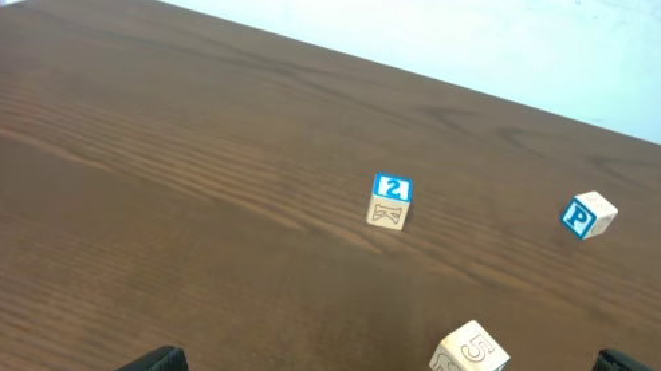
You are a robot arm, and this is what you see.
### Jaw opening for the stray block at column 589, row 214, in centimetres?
Side to side, the width of the stray block at column 589, row 214 is about 3.9 centimetres.

